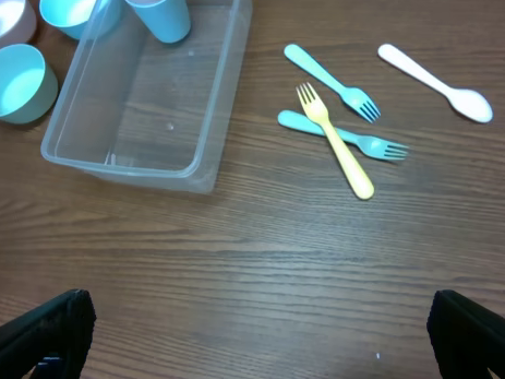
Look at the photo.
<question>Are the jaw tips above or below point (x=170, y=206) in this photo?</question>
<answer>below</answer>
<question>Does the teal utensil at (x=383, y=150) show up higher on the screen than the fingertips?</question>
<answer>yes</answer>
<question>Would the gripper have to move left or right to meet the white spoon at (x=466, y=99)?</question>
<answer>right</answer>
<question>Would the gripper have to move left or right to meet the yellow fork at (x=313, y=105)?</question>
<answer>right</answer>
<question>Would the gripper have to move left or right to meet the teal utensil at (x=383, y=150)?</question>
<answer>right</answer>
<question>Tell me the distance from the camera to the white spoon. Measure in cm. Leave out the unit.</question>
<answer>41.2</answer>
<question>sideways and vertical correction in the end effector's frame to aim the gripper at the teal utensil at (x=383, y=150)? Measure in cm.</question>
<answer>right: 14.8, then down: 6.8</answer>
